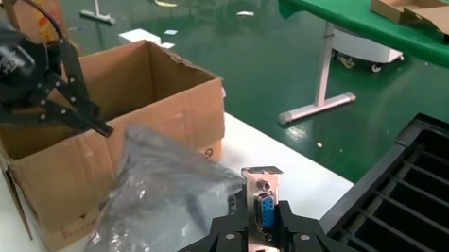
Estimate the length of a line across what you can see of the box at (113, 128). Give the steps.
Physical span ≈ 32.4 cm
Endpoints: (9, 187), (212, 73)
Span in pixels = √((212 - 9)² + (187 - 73)²) = 233 px
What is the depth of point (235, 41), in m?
3.02
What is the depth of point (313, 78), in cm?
242.2
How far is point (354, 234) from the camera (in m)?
0.39
